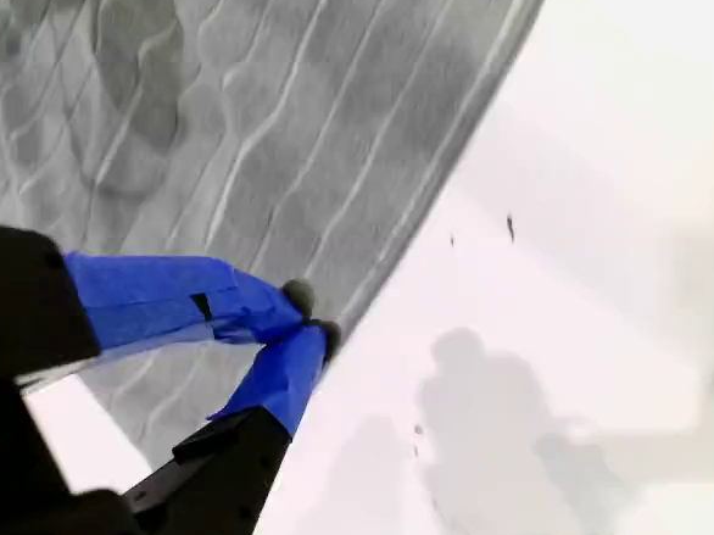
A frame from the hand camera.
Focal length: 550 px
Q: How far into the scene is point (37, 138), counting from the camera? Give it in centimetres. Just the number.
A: 31.8
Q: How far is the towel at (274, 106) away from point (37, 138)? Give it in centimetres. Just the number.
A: 16.6
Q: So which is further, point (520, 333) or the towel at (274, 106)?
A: towel at (274, 106)
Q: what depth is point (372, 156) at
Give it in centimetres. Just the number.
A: 21.7
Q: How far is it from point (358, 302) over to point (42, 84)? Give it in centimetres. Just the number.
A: 22.8
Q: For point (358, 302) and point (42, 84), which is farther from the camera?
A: point (42, 84)
